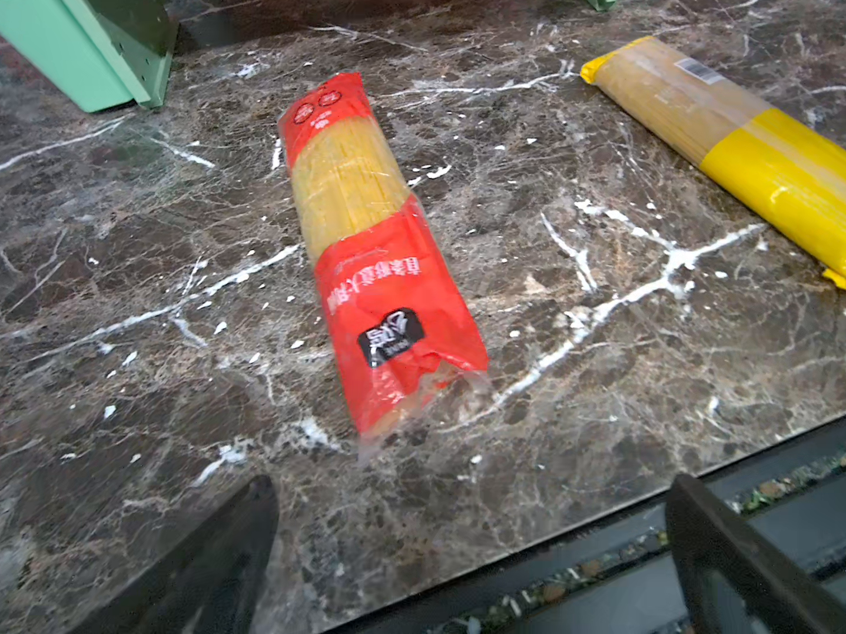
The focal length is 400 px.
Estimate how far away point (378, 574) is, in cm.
18.5
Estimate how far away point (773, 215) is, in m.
0.28
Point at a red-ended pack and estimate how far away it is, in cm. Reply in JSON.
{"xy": [397, 314], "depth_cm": 21.1}
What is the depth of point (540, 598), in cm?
17.9
